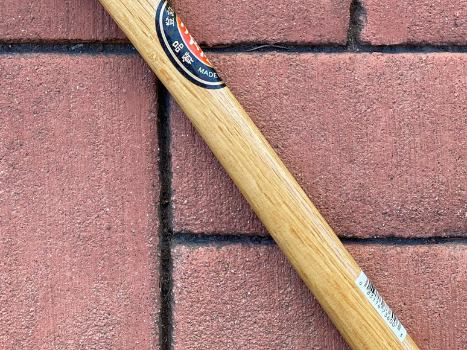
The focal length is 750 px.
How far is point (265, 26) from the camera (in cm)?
42.9
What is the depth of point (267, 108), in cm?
42.7
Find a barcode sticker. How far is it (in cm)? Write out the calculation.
Location: (381, 306)
Edges: (358, 276), (405, 338)
Apparent span = √((405 − 358)² + (338 − 276)²) = 78 px
True span ≈ 4.1 cm
Depth = focal length × true span / apparent span = 750 × 4.1 / 78 = 39.4 cm
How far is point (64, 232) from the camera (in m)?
0.43
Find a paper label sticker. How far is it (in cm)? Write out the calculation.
Location: (184, 49)
Edges: (157, 6), (212, 88)
Apparent span = √((212 − 157)² + (88 − 6)²) = 99 px
True span ≈ 5.1 cm
Depth = focal length × true span / apparent span = 750 × 5.1 / 99 = 38.6 cm
